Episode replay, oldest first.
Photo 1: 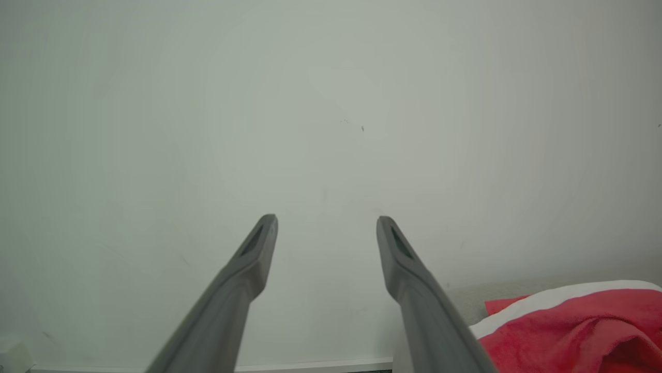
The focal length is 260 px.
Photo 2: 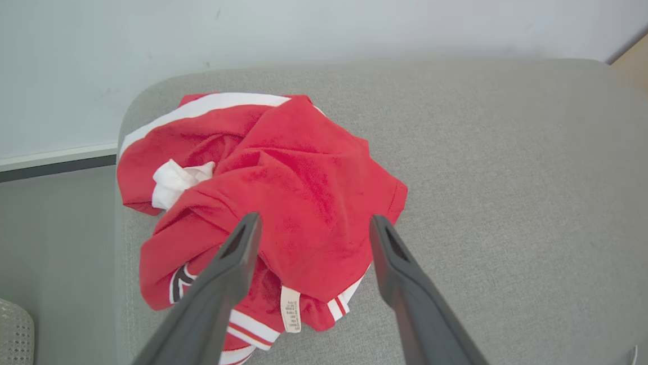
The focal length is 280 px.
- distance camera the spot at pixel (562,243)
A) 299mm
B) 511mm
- A
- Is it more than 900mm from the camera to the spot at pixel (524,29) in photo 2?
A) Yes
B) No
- B
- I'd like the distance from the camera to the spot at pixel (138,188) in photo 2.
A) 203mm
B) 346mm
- A
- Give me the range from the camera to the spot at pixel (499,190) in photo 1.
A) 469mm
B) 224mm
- A
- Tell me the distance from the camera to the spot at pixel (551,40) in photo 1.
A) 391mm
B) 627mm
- A
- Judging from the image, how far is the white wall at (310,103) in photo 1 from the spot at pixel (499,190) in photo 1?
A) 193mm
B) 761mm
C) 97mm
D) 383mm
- D
